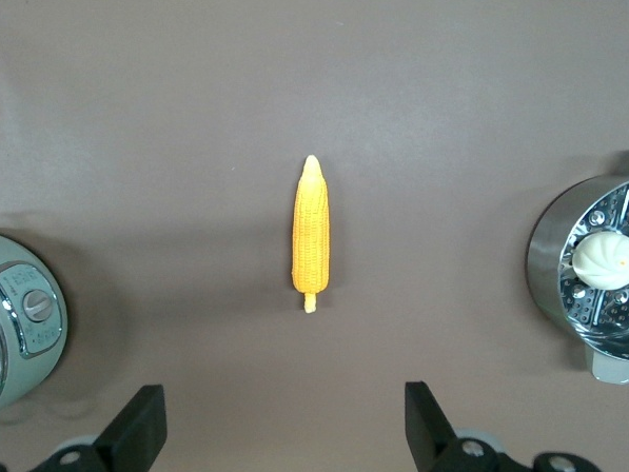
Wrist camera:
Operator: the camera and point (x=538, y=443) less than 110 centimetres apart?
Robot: yes
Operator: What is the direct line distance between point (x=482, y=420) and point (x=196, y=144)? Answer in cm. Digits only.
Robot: 56.9
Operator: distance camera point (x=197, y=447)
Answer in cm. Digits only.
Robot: 61.2
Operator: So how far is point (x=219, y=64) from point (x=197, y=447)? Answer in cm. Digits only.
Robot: 55.3
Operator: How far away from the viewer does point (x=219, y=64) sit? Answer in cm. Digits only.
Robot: 53.1
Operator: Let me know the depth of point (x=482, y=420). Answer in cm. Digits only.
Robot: 59.6
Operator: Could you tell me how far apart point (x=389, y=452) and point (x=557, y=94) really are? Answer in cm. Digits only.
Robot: 55.4
